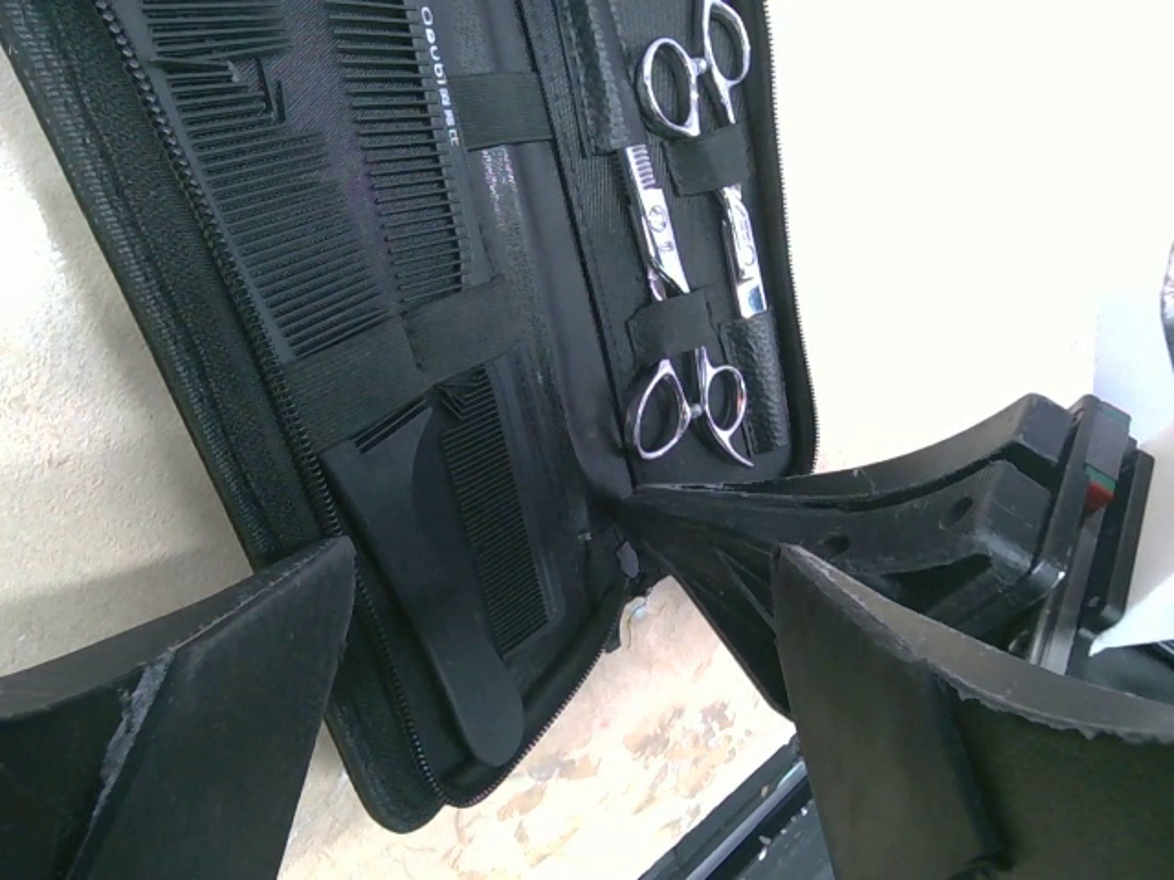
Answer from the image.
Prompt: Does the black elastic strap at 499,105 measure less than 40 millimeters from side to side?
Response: yes

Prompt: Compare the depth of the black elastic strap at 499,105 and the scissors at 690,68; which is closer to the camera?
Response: the black elastic strap

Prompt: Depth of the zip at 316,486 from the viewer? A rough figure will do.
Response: about 144 millimeters

